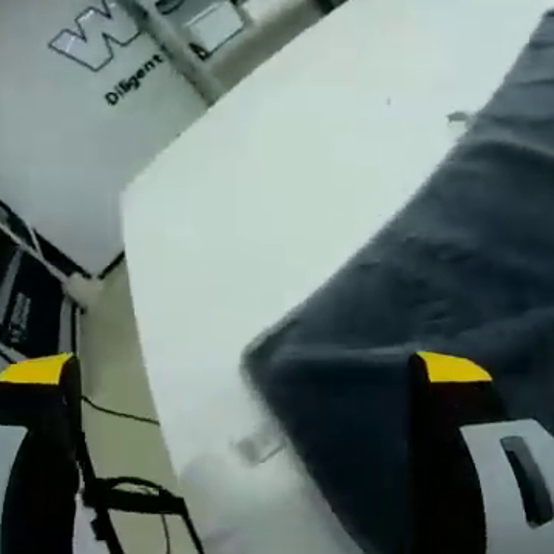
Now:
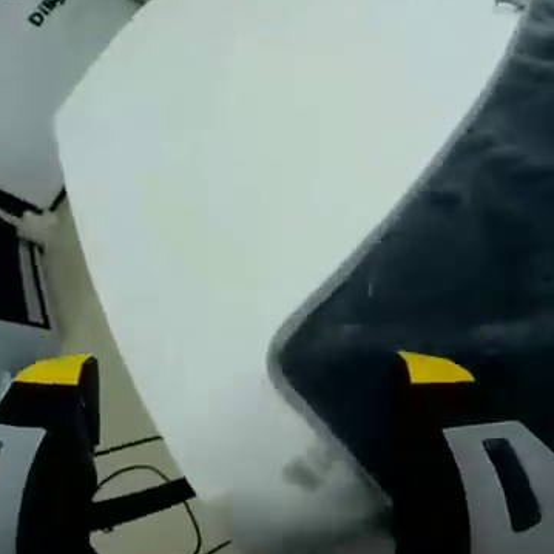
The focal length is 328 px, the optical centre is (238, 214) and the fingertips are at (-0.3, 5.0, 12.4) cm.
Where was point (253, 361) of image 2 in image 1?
[230, 360]
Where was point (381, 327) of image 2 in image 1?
[317, 348]
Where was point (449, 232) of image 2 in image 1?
[367, 287]
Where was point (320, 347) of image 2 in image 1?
[277, 358]
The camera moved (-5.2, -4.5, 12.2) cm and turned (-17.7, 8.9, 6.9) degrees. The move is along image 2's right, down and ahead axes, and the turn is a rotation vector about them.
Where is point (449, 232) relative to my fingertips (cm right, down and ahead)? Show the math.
Same point in image 1: (367, 287)
Lens distortion: too large to triangulate
Depth by eye ~ 15.6 cm
Right of the camera ~ 11.9 cm
Down from the camera ~ 1.0 cm
Offset = (right, down, depth) - fingertips = (11.9, 1.0, 15.6) - (-0.3, 5.0, 12.4) = (12.2, -4.0, 3.2) cm
If I closed now, would that point be between the fingertips? no
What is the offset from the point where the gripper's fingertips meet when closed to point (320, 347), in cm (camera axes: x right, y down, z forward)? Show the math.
Same point in image 1: (277, 358)
Lens distortion: noticeable, but triangulation still works here
Corrected for the turn = (277, 358) rotated by (17.7, -8.9, -6.9) degrees = (234, 246)
Parallax in y = 246 - 347 = -101 px
Pixels from centre = 246 - 214 = 32 px
Depth = (focal length * move down - pixels from centre * move ahead) / parallax = (328 * (-4.5) - 32 * 12.2) / (-101) = (-1476 - 390.4) / (-101) = -1866.4 / (-101) = 18.5 cm
Right of the camera ~ 5.1 cm
Down from the camera ~ 8.2 cm
Offset = (right, down, depth) - fingertips = (5.1, 8.2, 18.5) - (-0.3, 5.0, 12.4) = (5.4, 3.2, 6.1) cm
If I closed now, would that point be between the fingertips? no
